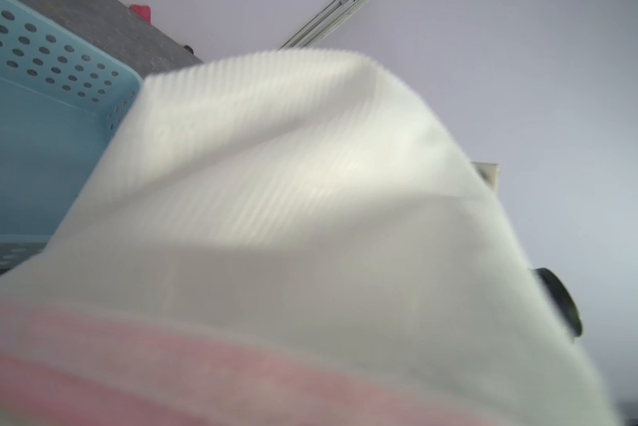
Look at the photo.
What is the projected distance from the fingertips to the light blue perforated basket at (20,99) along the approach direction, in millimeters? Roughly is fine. 242 mm.
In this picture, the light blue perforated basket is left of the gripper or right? Left.
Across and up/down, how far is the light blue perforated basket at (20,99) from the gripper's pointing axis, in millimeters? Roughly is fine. Left 278 mm; up 75 mm.
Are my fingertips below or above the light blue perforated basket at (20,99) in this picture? Below.
